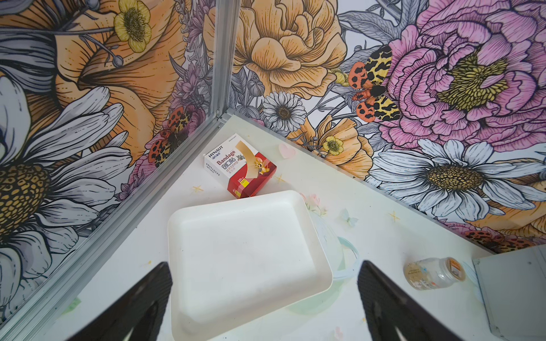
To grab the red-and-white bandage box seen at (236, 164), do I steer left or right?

left

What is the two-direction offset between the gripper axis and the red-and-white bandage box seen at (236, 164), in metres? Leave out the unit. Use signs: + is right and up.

(-0.069, -0.101)

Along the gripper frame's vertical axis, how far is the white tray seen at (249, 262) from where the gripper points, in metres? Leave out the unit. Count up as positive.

-0.225

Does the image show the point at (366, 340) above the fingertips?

no

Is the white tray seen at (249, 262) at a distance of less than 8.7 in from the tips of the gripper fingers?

no

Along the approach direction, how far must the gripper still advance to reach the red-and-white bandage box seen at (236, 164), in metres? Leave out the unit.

0.316

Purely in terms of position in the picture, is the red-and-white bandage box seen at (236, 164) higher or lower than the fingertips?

higher

